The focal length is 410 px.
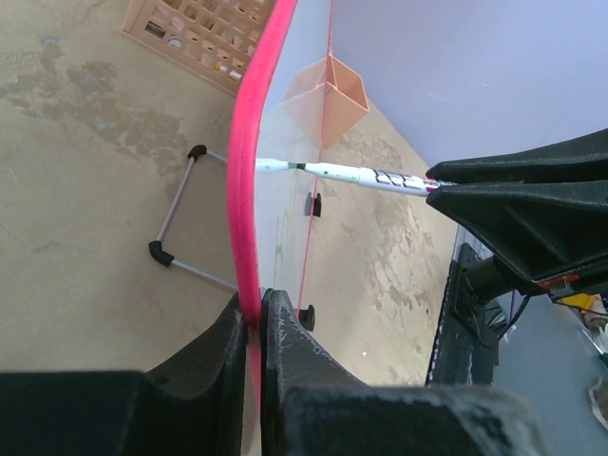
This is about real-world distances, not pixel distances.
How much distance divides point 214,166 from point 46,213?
18.7 centimetres

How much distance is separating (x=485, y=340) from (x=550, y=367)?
21.6 cm

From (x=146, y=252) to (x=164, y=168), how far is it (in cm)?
10.1

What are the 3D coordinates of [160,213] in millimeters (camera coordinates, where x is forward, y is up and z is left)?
(375, 14, 135)

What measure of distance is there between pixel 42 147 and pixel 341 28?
2.285 feet

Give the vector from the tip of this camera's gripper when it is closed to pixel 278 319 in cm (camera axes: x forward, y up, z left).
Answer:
(-3.5, 0.1, -0.8)

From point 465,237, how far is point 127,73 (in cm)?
64.6

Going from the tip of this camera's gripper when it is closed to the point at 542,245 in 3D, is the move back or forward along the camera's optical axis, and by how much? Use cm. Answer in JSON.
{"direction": "forward", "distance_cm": 8.2}

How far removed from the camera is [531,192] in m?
0.205

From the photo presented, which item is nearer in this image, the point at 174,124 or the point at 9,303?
the point at 9,303

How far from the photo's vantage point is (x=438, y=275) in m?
0.672

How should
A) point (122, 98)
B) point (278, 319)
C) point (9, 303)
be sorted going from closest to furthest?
point (278, 319), point (9, 303), point (122, 98)

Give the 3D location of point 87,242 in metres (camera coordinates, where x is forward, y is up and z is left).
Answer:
(0.317, -0.012, 0.173)

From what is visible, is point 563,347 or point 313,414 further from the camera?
point 563,347

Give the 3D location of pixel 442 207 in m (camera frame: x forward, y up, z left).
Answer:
(0.225, 0.011, -0.075)

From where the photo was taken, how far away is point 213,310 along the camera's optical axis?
364 millimetres

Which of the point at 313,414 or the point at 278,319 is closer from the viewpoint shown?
the point at 313,414

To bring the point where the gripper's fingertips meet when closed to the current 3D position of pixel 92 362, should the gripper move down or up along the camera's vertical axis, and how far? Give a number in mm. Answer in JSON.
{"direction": "down", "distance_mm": 68}

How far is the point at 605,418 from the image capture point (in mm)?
785

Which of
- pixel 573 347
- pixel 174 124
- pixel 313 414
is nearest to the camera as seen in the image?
pixel 313 414

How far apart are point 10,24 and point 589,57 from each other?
2.770 feet

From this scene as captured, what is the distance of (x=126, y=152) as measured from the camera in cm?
38.4

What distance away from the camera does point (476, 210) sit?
22.2 centimetres

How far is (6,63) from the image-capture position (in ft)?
1.136

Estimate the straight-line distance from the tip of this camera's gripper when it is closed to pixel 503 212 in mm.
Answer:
144

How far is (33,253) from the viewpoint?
0.286m

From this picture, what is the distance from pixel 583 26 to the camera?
0.697 meters
